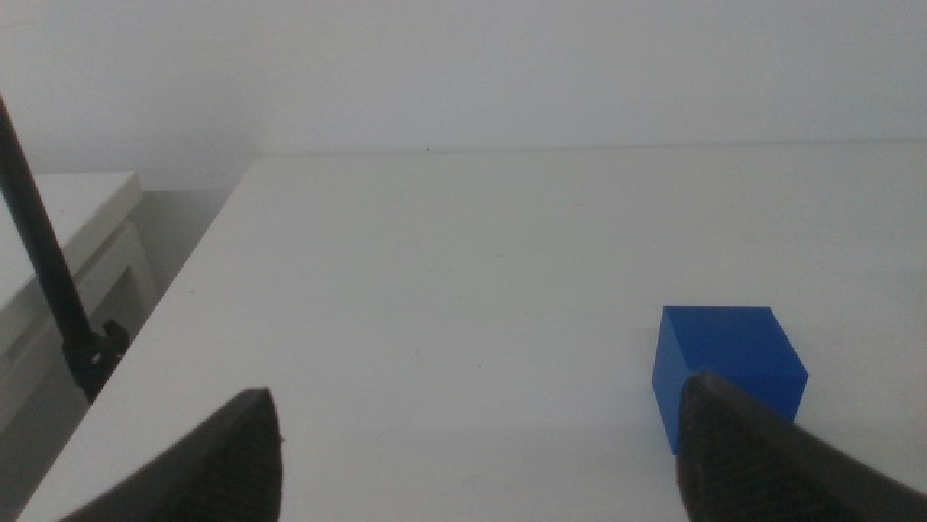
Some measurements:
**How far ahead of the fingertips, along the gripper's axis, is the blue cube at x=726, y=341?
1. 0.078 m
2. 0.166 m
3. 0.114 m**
2

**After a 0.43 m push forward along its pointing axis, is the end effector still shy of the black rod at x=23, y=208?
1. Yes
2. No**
2

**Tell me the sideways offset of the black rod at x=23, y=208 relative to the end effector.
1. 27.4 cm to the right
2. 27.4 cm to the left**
2

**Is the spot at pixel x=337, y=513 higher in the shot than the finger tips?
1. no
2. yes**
1

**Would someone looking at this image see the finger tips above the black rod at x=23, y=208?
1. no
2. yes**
1

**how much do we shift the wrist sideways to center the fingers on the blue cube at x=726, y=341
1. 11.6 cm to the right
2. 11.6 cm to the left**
1

